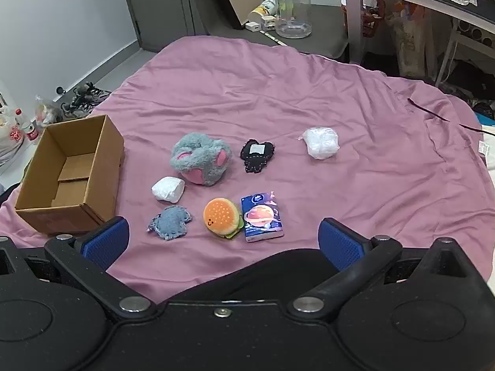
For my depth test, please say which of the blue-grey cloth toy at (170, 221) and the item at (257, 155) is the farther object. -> the item at (257, 155)
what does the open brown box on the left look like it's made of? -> it looks like it's made of cardboard.
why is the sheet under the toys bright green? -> the sheet isn't green, it's a dusty pink or mauve color.
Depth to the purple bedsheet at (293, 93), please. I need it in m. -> 0.612 m
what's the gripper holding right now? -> nothing, it's empty
